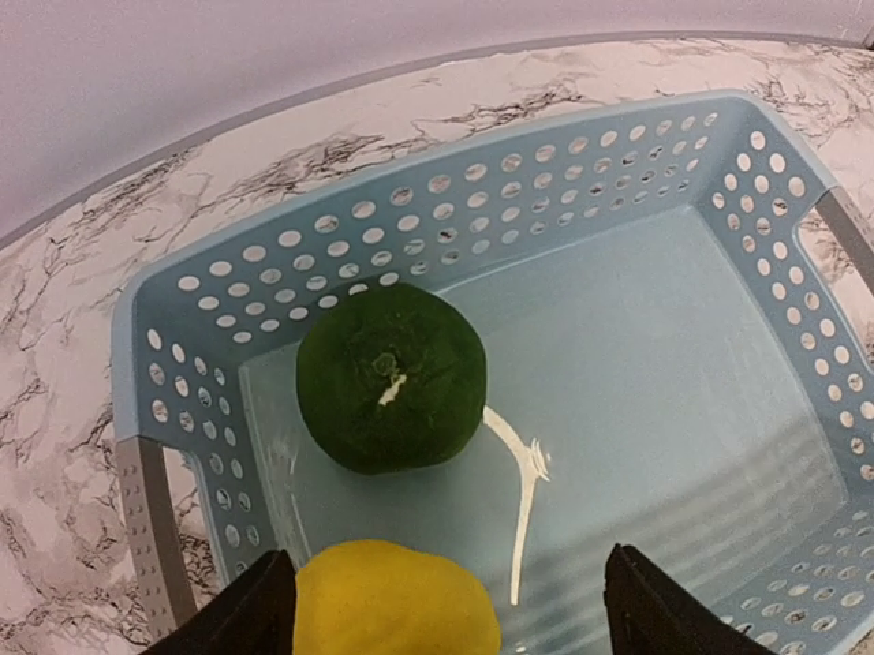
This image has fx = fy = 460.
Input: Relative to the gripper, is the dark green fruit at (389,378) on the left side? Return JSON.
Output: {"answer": true}
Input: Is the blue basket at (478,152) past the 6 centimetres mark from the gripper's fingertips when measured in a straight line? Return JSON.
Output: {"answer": true}
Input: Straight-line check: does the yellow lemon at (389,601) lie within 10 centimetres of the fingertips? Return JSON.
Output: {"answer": true}
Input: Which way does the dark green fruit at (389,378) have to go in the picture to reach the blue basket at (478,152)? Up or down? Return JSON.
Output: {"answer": "up"}
